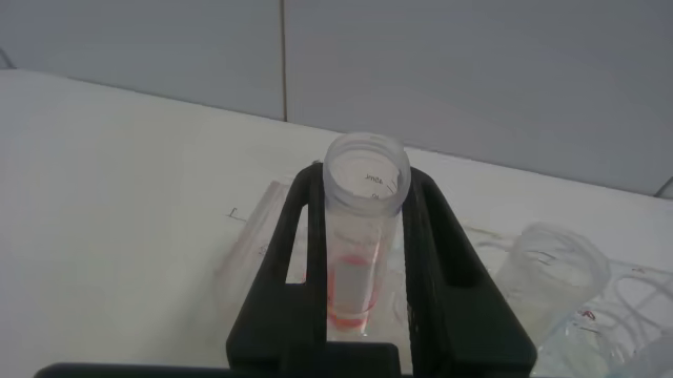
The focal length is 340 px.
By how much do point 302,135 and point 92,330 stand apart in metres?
0.256

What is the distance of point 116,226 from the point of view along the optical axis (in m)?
0.270

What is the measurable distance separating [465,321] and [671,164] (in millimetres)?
388

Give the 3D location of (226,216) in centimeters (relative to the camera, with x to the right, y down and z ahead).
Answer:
(-9.0, 2.0, 28.6)

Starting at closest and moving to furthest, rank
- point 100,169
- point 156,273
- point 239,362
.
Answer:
point 239,362
point 156,273
point 100,169

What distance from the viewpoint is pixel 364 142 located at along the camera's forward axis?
12.3 centimetres

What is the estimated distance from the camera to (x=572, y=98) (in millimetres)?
305

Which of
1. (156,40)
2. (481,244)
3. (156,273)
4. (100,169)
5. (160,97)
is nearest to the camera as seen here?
(156,273)

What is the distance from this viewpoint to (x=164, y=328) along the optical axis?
21.3 cm

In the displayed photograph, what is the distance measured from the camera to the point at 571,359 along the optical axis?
21.3 cm

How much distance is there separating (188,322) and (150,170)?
0.170 m

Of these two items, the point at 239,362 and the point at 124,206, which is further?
the point at 124,206

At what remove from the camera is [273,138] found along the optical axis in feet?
1.235

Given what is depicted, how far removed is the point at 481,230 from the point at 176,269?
247 mm

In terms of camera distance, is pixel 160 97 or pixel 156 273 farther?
pixel 160 97

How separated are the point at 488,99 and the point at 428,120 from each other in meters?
0.059

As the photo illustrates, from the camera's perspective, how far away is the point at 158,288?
0.764 ft

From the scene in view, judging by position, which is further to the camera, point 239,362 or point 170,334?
point 170,334

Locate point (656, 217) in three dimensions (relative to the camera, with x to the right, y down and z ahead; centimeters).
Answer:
(30.8, 2.4, 32.2)

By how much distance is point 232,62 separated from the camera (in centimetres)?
37.0

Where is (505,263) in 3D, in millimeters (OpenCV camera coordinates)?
(134, 55, 266)

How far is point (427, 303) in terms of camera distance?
0.078 meters

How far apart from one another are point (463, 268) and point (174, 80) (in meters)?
0.419
